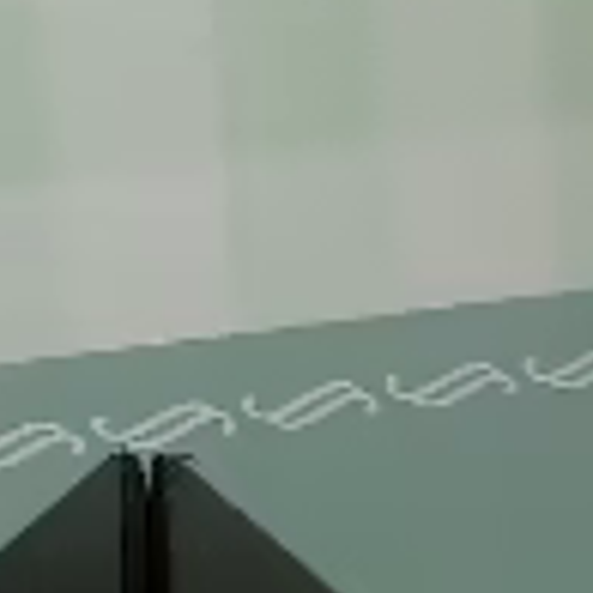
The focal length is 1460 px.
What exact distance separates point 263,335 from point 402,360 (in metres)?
0.034

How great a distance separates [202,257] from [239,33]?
5.1 centimetres

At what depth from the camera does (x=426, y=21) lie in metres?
0.336

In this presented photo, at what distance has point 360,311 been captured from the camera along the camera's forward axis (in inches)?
13.30

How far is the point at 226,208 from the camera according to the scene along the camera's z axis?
32.6 cm

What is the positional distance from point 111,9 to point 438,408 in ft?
0.392

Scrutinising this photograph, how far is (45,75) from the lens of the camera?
31.1 cm

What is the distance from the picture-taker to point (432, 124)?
33.8cm

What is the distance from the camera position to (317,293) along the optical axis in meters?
0.334

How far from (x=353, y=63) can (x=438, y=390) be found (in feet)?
0.258

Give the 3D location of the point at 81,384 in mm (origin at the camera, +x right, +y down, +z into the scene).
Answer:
(-48, 20, 321)

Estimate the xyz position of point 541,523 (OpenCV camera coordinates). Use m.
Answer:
(0.059, 0.055, 0.357)

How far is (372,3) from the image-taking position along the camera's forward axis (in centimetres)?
33.1

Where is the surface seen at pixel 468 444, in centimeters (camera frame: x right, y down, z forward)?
(4.0, 3.5, 34.9)

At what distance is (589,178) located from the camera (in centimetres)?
35.1

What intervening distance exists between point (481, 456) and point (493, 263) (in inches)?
1.82

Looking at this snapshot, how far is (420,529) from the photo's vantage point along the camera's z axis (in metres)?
0.348
